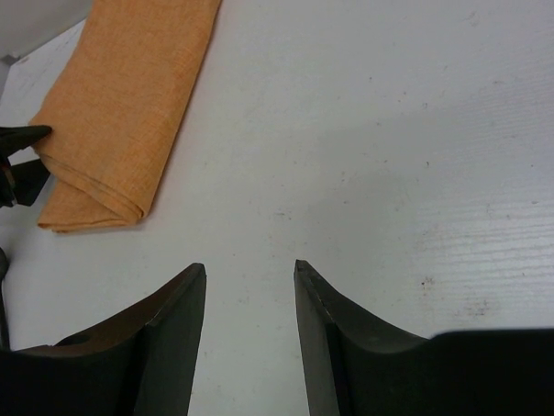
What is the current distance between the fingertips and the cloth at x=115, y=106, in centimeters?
37 centimeters.
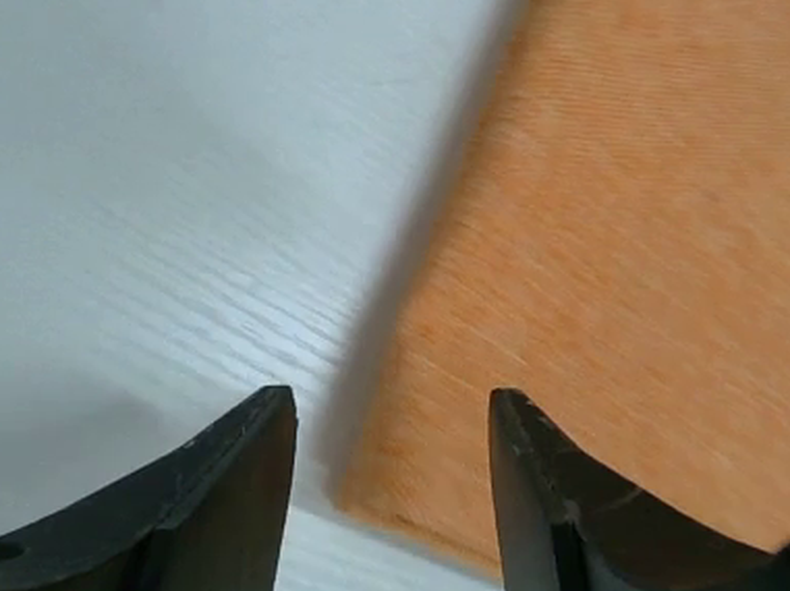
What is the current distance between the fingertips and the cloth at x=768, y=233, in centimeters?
19 centimeters.
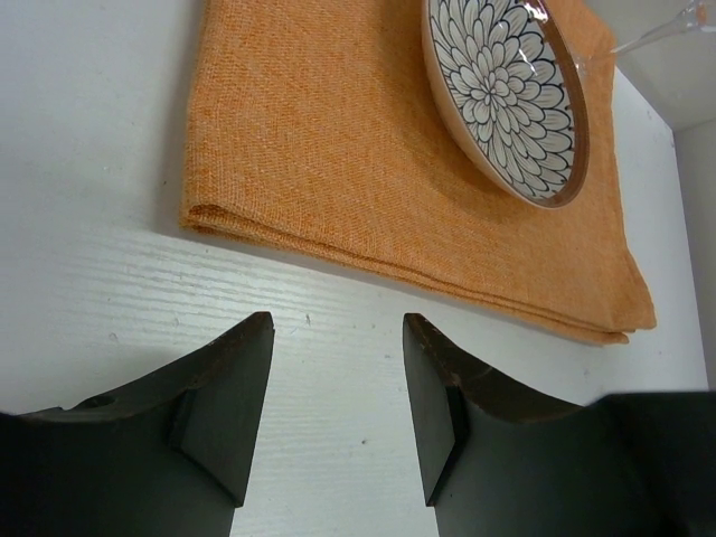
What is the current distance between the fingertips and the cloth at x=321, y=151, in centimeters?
12 centimeters.
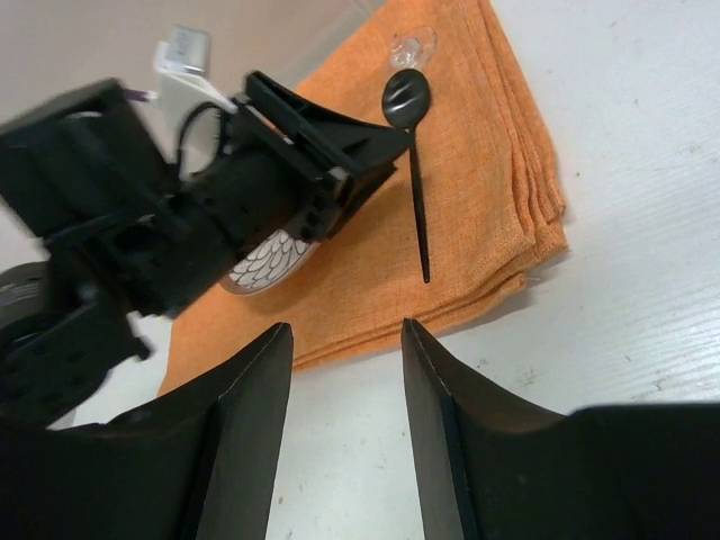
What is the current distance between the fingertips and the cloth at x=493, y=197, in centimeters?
18 centimeters.
